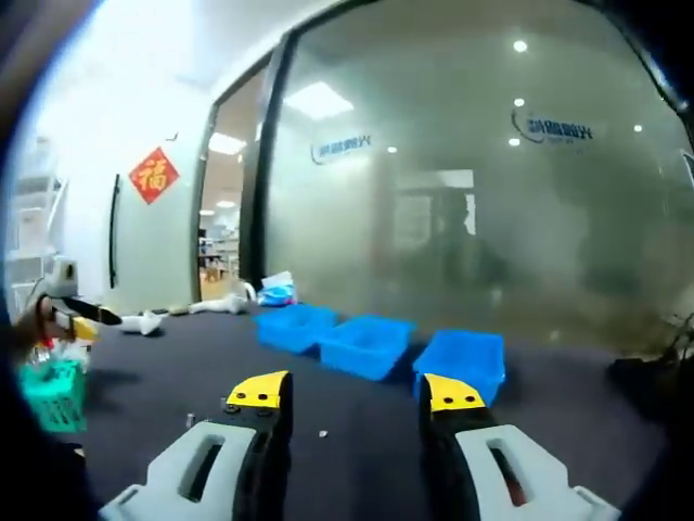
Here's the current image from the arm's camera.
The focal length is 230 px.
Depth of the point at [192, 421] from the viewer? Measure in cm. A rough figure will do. About 17 centimetres
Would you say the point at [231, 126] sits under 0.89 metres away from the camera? No
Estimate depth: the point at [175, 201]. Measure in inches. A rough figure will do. About 49 inches
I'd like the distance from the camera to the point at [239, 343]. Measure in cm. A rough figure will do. About 41 centimetres
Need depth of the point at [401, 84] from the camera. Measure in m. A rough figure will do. About 0.53 metres
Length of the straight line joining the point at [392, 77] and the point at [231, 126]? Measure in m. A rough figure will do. About 1.32 metres
